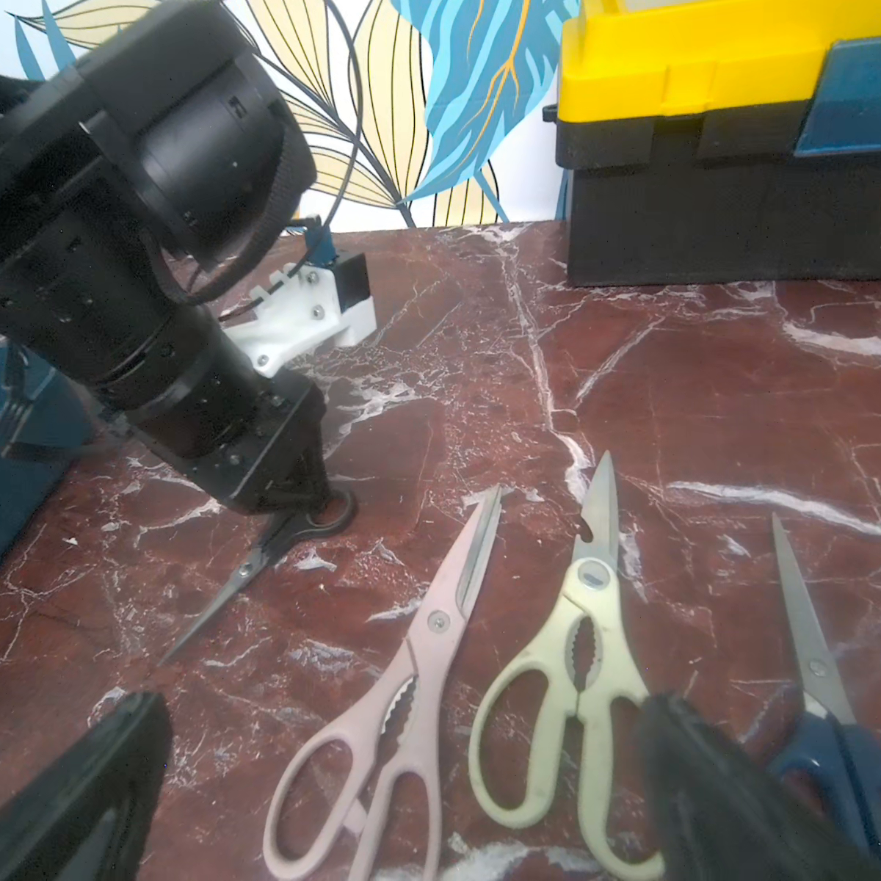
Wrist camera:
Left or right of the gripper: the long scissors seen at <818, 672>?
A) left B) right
B)
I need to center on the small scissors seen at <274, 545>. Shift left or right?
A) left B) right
A)
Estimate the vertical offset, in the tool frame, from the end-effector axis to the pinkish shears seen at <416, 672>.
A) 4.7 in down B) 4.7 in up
A)
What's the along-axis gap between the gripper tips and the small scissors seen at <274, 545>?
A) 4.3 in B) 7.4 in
B)
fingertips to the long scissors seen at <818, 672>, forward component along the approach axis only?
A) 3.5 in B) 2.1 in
A)
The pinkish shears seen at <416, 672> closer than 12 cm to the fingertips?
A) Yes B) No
B)
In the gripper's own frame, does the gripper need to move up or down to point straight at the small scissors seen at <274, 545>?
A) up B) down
B)
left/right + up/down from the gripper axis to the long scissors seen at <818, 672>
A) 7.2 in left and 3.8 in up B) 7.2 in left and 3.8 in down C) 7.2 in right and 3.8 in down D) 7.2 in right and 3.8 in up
C)
